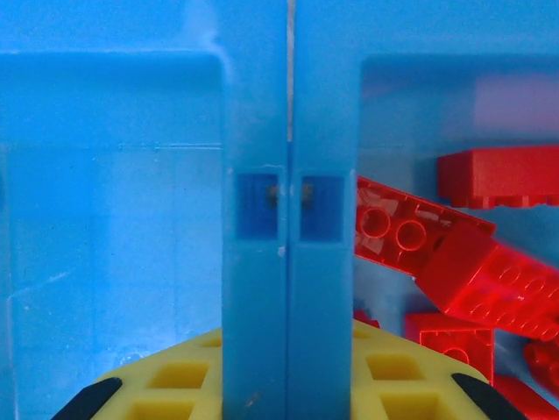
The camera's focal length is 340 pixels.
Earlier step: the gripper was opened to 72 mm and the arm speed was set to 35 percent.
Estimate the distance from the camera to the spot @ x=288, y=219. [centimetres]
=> 5.4 cm
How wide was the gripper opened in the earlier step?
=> 72 mm
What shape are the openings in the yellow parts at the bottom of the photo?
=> The openings are roughly four-sided, with slanted edges.
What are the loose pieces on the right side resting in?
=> A blue plastic bin
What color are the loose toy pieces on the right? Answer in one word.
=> Red
